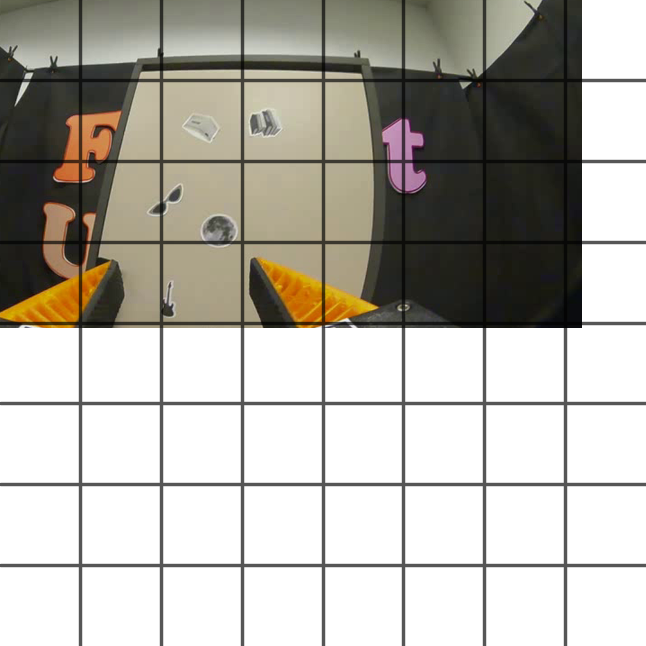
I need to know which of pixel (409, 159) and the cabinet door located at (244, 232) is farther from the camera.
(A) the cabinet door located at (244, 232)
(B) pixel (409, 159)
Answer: B
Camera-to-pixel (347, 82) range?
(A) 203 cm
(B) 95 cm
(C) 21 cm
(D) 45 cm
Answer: D
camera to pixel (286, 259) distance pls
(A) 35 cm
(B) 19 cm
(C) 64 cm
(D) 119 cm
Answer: A
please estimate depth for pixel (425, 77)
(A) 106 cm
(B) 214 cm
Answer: A
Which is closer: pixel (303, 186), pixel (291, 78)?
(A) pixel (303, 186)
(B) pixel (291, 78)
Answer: A
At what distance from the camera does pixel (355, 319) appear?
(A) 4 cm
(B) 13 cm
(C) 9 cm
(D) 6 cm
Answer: C
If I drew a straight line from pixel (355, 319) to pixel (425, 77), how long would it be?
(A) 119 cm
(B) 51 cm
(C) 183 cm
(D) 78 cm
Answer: A
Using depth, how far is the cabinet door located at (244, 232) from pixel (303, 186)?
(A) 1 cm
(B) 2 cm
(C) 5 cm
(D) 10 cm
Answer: D
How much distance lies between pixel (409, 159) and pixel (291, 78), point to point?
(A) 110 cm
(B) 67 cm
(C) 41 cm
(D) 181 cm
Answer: B
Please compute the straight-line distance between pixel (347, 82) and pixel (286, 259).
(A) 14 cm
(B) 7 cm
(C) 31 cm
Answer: C
